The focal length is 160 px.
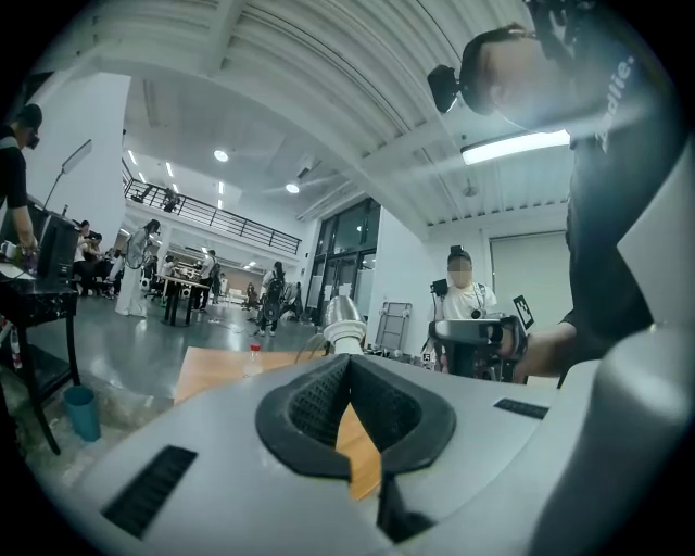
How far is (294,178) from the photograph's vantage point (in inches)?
193.01

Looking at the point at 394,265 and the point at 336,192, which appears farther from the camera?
the point at 336,192

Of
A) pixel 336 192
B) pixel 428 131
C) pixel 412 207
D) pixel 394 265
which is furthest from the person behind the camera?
pixel 336 192

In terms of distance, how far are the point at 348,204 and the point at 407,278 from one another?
3.864 meters

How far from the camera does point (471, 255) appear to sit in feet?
7.820

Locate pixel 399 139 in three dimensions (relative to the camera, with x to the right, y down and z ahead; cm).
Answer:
(54.5, -141.8, 138.5)

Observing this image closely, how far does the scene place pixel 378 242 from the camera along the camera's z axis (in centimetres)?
397.4

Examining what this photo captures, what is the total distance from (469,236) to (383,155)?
6.774 ft

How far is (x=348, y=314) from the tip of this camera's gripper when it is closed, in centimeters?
9.8

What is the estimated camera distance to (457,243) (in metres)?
2.587

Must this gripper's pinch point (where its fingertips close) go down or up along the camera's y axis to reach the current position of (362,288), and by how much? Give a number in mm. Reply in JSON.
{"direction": "down", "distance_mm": 324}

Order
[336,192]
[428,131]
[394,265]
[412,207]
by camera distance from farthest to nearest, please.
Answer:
[336,192]
[394,265]
[412,207]
[428,131]

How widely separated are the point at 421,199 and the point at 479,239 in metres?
1.245

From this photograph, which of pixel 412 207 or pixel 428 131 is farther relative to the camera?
pixel 412 207

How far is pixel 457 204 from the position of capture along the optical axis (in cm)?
219.1

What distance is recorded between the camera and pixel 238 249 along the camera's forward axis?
5.387 meters

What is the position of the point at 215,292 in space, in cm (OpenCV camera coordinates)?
(-329.7, 45.3, 345.8)

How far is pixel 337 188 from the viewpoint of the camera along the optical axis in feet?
16.664

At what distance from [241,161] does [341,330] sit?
626.0 centimetres

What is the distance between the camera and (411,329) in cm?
279.7

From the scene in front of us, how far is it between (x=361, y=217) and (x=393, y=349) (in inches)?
161.99

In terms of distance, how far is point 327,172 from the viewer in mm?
4491

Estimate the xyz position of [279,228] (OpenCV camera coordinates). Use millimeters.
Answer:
(-2818, -1934, 6440)

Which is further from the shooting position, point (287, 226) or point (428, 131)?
point (287, 226)

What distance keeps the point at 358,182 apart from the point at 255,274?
6288 mm

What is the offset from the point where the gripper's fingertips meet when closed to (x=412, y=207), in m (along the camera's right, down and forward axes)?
(1.068, -1.160, 2.387)

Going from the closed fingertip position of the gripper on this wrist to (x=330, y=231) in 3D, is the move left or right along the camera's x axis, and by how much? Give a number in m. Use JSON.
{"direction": "left", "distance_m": 0.649}
